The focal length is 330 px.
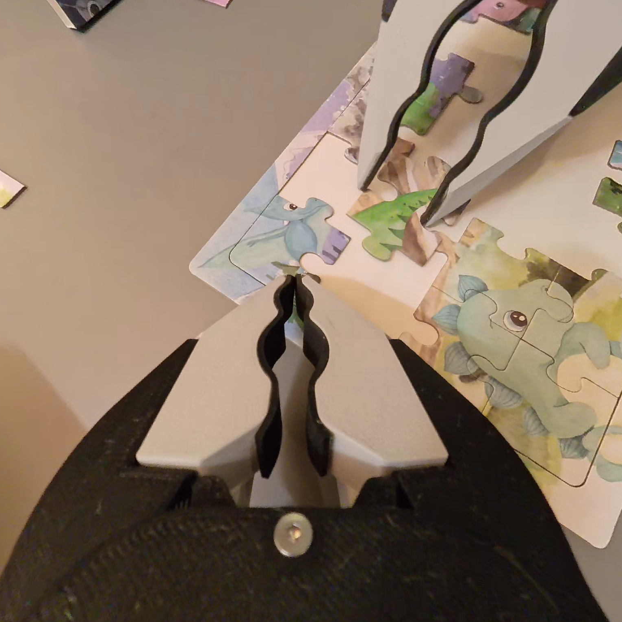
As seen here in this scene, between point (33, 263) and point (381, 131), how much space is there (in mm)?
182

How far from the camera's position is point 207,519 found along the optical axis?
5.1cm

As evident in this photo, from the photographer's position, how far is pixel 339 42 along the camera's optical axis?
0.208m

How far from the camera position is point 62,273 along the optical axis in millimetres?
161

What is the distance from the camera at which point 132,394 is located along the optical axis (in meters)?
0.077

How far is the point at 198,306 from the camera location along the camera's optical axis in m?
0.159

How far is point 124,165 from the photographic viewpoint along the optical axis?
0.179 m

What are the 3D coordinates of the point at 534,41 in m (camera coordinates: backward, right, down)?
(-0.118, 0.078, -0.094)

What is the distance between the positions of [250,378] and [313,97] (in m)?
0.184

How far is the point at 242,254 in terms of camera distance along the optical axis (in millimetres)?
167

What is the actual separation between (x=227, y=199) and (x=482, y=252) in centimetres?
13.6

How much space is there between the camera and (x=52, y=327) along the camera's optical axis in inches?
6.04

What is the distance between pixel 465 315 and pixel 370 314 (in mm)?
46

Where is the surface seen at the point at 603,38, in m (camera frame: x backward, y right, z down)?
(-0.106, 0.091, -0.085)

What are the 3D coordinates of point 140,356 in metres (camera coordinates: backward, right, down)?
(-0.151, -0.081, 0.021)

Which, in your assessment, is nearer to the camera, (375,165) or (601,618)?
(601,618)

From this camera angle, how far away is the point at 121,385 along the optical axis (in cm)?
14.7

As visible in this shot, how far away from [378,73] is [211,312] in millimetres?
124

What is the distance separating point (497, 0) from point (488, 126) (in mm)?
169

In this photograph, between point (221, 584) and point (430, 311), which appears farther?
point (430, 311)
